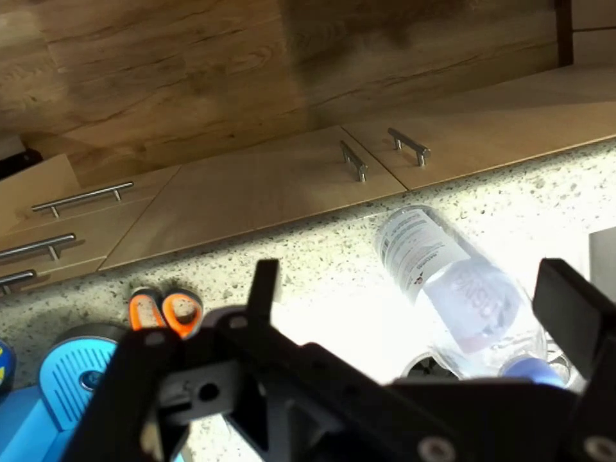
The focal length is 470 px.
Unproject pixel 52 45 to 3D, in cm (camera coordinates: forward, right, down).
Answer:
(119.2, -63.4, -46.0)

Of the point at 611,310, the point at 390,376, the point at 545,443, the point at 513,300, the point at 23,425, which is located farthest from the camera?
the point at 390,376

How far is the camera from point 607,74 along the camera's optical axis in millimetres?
925

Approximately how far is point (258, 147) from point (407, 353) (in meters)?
0.69

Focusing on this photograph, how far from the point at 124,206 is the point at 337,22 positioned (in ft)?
2.45

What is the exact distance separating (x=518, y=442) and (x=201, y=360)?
6.9 cm

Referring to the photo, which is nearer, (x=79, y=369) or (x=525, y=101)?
(x=79, y=369)

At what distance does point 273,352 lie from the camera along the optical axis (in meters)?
0.10

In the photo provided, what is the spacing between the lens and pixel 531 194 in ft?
1.59

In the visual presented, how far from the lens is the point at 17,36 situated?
3.873 feet

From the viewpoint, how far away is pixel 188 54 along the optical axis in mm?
1227

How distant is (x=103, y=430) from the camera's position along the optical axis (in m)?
0.08

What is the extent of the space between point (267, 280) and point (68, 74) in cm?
129.9

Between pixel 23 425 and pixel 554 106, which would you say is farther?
pixel 554 106

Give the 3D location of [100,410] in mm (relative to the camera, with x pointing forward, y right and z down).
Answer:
(87, -38, 33)

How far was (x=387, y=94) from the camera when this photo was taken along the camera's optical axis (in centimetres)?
131.2

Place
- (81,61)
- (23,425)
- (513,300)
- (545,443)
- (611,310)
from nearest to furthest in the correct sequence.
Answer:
1. (545,443)
2. (611,310)
3. (513,300)
4. (23,425)
5. (81,61)

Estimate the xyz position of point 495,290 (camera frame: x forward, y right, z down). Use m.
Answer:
(0.314, 0.127, 0.041)

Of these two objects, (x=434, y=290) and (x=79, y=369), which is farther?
(x=79, y=369)

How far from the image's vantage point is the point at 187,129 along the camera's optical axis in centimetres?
129.8

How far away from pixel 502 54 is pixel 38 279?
1.25m

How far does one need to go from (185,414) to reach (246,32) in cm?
124.5

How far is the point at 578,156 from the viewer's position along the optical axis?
0.48 meters
